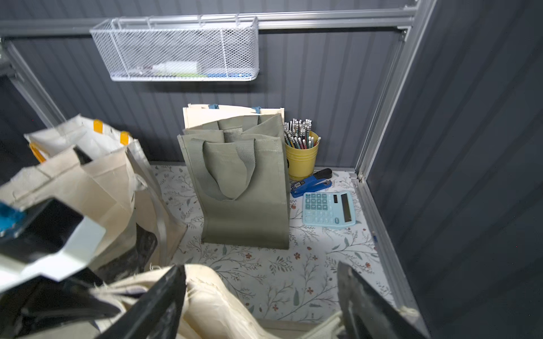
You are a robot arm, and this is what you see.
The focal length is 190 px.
The green bag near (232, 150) sideways from the fingers: how far?
=> Around 66 mm left.
Compute the distance along the gripper's forward axis from the finger tips to the green bag.
=> 302 mm.
